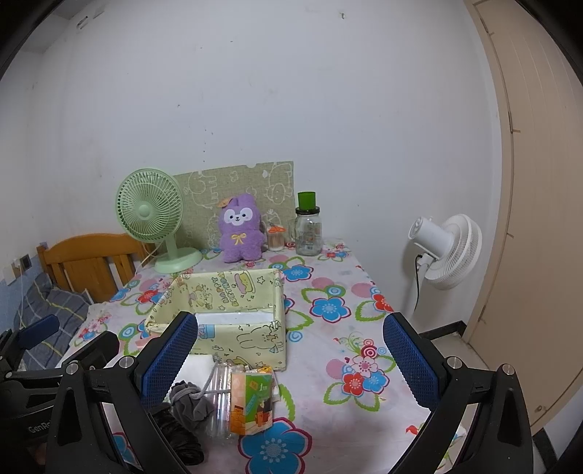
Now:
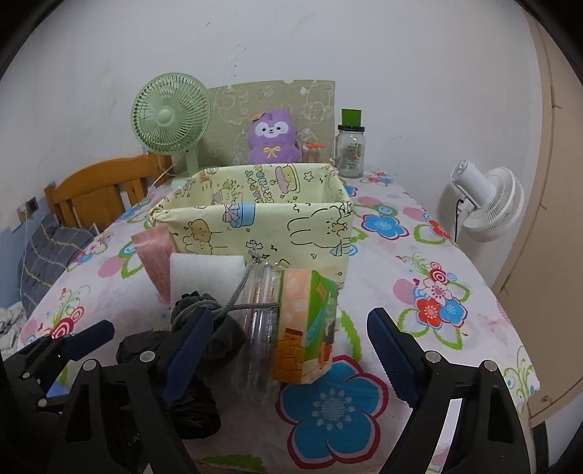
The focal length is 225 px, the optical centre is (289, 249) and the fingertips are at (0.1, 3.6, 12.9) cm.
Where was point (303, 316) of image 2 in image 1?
[242, 399]
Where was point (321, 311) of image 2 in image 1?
[254, 396]
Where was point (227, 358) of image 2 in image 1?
[205, 420]
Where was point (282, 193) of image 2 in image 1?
[242, 294]
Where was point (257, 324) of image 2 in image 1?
[221, 401]
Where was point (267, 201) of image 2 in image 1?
[230, 301]
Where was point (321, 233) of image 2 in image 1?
[260, 341]
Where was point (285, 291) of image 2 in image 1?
[232, 385]
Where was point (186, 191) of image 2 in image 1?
[168, 298]
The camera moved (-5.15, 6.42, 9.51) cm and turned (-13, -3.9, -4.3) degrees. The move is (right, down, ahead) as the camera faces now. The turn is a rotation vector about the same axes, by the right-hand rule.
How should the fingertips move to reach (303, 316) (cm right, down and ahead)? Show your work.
Match in image 1: (242, 399)
Lens distortion: too large to triangulate
Estimated depth ≈ 12.7 cm
Right of the camera = (x − centre x) × depth ÷ focal length = (303 − 289) × 12.7 ÷ 225 = 0.8 cm
Down from the camera = (y − centre y) × depth ÷ focal length = (316 − 249) × 12.7 ÷ 225 = 3.8 cm
From the fingertips = (right, down, depth) − fingertips = (0.8, 3.8, 12.7) − (0.1, 3.6, 12.9) = (0.7, 0.2, -0.2) cm
If I closed now, would that point be between the fingertips? yes
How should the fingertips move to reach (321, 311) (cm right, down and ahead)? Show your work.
Match in image 1: (254, 396)
Lens distortion: too large to triangulate
Estimated depth ≈ 13.3 cm
Right of the camera ≈ 2.0 cm
Down from the camera ≈ 3.8 cm
From the fingertips = (right, down, depth) − fingertips = (2.0, 3.8, 13.3) − (0.1, 3.6, 12.9) = (1.9, 0.2, 0.4) cm
If I closed now, would that point be between the fingertips? yes
